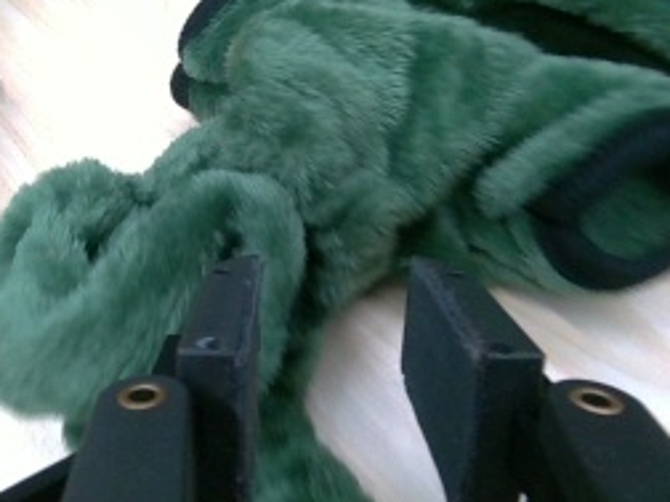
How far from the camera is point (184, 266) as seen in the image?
0.415 ft

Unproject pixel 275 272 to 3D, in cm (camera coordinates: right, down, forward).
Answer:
(-1.3, 0.5, 12.2)

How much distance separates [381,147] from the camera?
149mm

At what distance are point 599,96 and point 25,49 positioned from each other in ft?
0.736

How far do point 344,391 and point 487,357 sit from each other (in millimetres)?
88

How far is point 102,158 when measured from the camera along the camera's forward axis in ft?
0.667

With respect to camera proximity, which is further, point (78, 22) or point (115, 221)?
point (78, 22)

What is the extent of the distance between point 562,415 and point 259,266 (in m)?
0.050

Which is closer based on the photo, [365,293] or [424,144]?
[424,144]

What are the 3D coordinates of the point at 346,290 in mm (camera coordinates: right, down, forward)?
(3, 11, 154)

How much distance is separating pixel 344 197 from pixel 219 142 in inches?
1.42

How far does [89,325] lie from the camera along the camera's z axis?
0.122 meters

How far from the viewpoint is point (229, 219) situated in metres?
0.134

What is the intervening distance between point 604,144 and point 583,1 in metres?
0.071

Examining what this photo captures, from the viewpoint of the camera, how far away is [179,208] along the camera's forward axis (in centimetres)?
13.3

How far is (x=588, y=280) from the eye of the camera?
0.150 meters

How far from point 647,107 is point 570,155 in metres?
0.020

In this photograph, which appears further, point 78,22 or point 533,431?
point 78,22

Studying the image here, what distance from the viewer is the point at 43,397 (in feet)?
0.384

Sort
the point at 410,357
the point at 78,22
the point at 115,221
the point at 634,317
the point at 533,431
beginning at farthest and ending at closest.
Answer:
the point at 78,22 > the point at 634,317 > the point at 115,221 > the point at 410,357 > the point at 533,431

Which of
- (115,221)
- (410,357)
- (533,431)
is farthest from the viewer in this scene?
(115,221)

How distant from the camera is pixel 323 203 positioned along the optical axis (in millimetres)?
144

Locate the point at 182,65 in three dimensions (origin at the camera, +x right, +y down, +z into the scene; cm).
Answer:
(-5.3, -6.4, 19.6)
